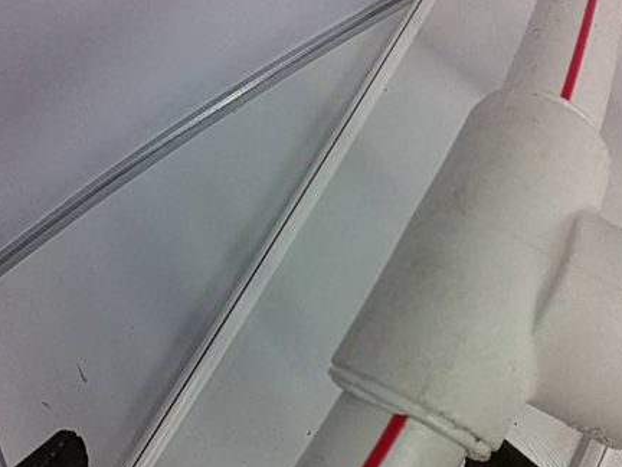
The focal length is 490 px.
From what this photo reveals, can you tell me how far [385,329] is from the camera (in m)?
0.08

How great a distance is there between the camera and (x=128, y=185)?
583 mm

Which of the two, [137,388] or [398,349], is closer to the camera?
[398,349]

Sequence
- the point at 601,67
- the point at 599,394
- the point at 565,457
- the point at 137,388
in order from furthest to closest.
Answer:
the point at 137,388
the point at 565,457
the point at 601,67
the point at 599,394

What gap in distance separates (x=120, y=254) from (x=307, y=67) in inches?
13.11

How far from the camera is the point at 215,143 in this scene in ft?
1.92

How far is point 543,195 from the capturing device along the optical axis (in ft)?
0.25

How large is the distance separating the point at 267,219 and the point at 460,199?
45.6cm

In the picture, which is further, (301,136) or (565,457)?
(301,136)

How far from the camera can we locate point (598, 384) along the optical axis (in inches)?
2.70

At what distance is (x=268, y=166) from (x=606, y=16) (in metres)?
0.48

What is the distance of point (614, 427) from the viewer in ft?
0.22

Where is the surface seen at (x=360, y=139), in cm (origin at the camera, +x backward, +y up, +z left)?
(-55.1, 10.7, -5.7)

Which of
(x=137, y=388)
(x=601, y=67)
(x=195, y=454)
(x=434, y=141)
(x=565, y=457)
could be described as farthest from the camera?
(x=434, y=141)

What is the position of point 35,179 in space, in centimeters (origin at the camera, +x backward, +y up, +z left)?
(-54.5, 6.5, 34.5)

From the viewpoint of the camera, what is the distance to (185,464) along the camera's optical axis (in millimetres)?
438

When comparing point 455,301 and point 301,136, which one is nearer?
point 455,301

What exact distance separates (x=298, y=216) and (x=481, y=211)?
441 millimetres

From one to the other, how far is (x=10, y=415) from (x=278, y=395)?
332mm

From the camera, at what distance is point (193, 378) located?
0.46m

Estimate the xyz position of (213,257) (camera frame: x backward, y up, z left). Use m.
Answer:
(-0.525, -0.026, 0.105)

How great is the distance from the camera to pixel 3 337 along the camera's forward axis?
526 millimetres

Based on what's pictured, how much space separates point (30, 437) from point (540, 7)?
602 mm
